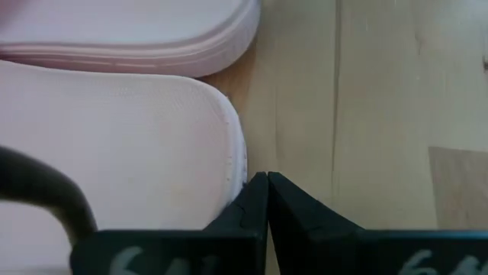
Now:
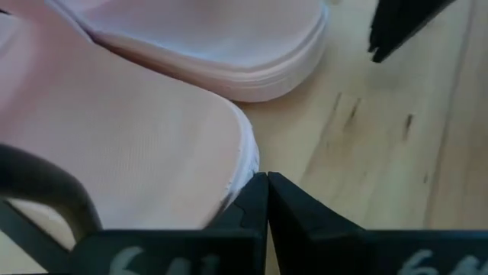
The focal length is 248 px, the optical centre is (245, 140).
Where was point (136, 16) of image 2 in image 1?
out of view
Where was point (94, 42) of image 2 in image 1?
out of view
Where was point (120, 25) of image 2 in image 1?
out of view
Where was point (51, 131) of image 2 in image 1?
out of view
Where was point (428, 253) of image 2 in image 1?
on the gripper
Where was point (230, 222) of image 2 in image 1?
on the gripper
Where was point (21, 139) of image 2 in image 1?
out of view
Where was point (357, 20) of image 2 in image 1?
out of view
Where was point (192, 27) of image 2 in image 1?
out of view
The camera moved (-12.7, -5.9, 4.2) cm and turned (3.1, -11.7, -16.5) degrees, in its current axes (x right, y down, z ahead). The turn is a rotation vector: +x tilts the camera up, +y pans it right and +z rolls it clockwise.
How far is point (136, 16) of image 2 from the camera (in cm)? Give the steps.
Match in image 1: out of view, so can't triangulate
Depth ≈ 13.6 cm
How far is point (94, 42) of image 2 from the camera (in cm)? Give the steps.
Match in image 1: out of view, so can't triangulate
Depth ≈ 13.1 cm
